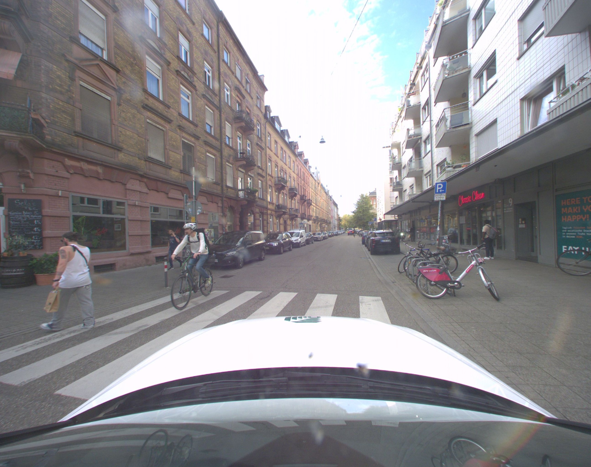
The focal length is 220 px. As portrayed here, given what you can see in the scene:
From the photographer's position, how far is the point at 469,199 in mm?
12020

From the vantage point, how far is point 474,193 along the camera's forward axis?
1149cm

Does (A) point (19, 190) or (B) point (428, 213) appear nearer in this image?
(A) point (19, 190)

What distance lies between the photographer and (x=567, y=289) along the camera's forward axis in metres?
4.90

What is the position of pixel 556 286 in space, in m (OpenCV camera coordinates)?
(5.91, 1.24, 5.09)

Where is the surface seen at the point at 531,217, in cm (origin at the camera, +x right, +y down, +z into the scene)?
(907, -55, 865)

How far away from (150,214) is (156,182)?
179 centimetres

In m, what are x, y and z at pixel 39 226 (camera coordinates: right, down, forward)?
(-8.54, -0.19, 7.27)

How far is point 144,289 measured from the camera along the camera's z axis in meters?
6.62

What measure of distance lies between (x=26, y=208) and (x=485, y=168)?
51.7 feet

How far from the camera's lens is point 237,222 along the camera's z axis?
64.0ft

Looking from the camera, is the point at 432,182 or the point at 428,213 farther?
the point at 428,213

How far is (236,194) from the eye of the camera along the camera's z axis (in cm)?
1947

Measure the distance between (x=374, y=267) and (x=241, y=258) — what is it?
20.2ft

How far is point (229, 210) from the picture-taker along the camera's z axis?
64.9 ft

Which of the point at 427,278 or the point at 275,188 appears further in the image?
the point at 275,188

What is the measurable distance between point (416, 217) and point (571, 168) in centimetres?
1714

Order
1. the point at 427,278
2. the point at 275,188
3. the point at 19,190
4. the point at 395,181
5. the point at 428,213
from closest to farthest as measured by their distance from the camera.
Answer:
the point at 427,278 → the point at 19,190 → the point at 428,213 → the point at 395,181 → the point at 275,188

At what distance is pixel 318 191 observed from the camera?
66.5 meters

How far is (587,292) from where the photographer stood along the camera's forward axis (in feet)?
15.1

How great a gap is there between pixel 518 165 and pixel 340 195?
33.5 m

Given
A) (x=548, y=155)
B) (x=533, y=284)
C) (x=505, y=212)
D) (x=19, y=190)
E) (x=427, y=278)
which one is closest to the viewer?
(x=427, y=278)

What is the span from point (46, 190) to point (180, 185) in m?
6.12
